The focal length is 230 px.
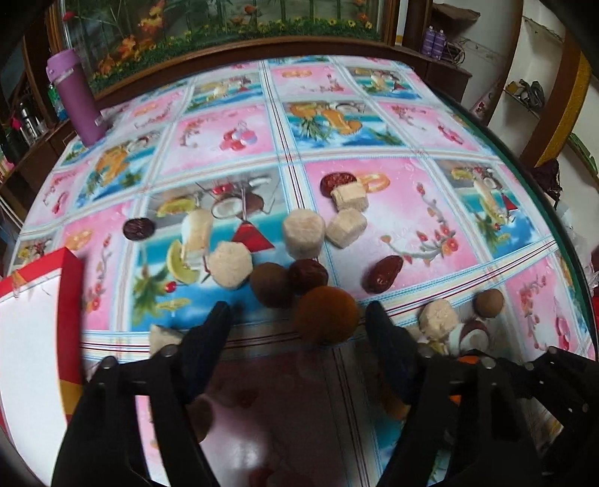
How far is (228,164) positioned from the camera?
0.20 metres

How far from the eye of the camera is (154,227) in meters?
0.16

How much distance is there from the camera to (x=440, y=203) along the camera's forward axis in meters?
0.17

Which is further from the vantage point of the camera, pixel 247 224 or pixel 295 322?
pixel 247 224

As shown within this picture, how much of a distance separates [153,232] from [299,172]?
0.13 metres

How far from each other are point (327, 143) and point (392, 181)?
7.7 centimetres

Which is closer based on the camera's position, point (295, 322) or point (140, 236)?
point (295, 322)

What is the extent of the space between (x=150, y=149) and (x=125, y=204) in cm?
9.4

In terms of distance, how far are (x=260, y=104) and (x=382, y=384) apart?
0.33 meters

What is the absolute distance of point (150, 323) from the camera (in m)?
0.12

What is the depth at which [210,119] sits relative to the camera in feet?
0.82

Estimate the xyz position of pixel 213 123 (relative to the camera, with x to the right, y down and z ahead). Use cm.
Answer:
(-10.4, -15.4, 24.4)

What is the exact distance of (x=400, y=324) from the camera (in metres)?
0.12

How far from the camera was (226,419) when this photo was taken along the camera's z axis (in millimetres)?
95

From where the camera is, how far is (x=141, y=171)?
20.3 cm

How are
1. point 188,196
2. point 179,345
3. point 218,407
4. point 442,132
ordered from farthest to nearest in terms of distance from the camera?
point 442,132 > point 188,196 > point 218,407 > point 179,345

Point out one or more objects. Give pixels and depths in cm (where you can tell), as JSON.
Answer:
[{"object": "brown round fruit", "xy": [270, 284], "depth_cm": 12.0}, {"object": "small brown fruit", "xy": [489, 304], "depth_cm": 11.2}, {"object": "red-rimmed white tray", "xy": [34, 318]}, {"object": "purple bottle", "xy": [75, 99]}, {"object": "dark red date", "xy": [308, 274], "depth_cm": 11.7}]

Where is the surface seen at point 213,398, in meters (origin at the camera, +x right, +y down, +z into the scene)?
(-0.046, 0.084, 0.102)
